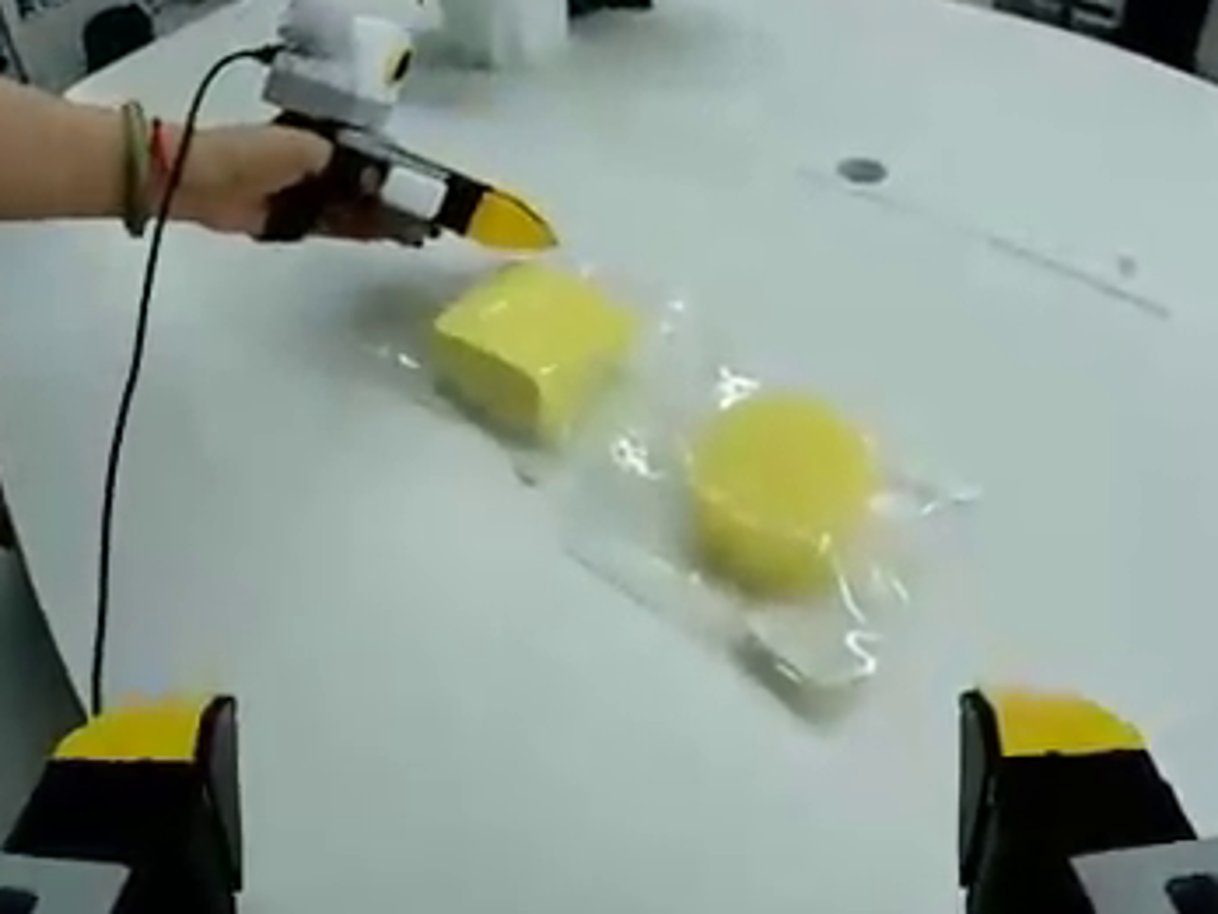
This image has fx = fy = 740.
Q: If you edit the photo so the round block @ (782, 488) and the square block @ (533, 337) trade places, would the square block @ (533, 337) then be on the right or left of the round block @ (782, 488)?
A: right
Q: Which of the round block @ (782, 488) or the square block @ (533, 337) would a wiper moving downward from the image's top border reach sooner?
A: the square block
Q: Moving the round block @ (782, 488) only sideways to close the gap with the square block @ (533, 337), does it go left or right?
A: left
Q: Suppose the image is mirrored top-to-bottom; is the round block @ (782, 488) then positioned higher in it than the square block @ (533, 337)?
A: yes
